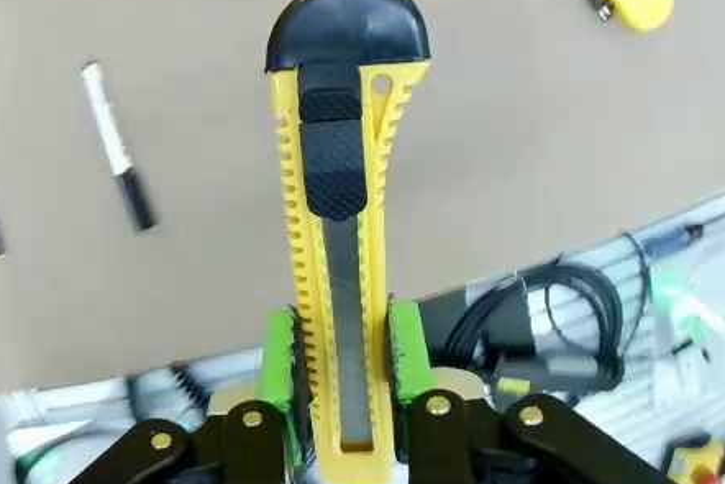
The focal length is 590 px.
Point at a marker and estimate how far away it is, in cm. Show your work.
Location: (133, 192)
Edges: (85, 64), (146, 229)
Size in pixels = √((146 − 85)² + (229 − 64)²) = 176 px
Real size ≈ 13.7 cm
Depth = focal length × real size / size in pixels = 590 × 13.7 / 176 = 45.9 cm
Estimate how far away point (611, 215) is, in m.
0.472
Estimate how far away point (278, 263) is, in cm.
46.7
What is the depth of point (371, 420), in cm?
14.8
